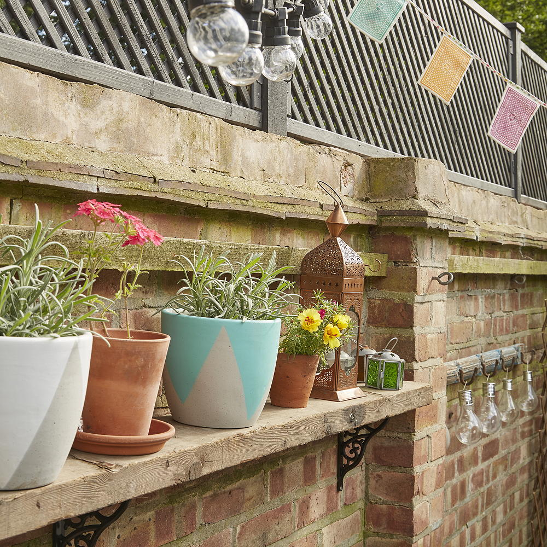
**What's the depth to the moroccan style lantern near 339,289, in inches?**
78.7 in.

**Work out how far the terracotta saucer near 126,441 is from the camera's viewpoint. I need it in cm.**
152.8 cm.

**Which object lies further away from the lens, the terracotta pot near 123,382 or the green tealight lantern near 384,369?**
The green tealight lantern.

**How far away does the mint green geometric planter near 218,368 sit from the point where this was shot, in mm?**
1688 mm.

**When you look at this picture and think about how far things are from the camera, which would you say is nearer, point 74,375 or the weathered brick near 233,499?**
Point 74,375.

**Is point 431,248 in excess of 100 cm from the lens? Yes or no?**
Yes.

